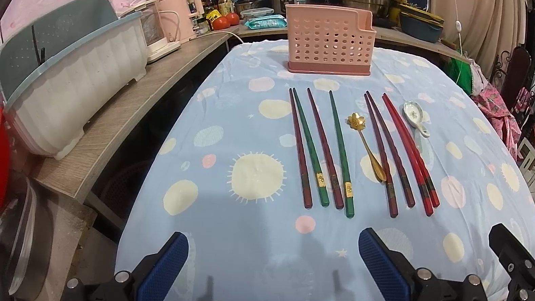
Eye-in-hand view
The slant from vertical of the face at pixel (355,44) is 0 deg.
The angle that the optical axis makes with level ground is 45 deg.
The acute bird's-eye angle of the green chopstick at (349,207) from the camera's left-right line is 84 deg.
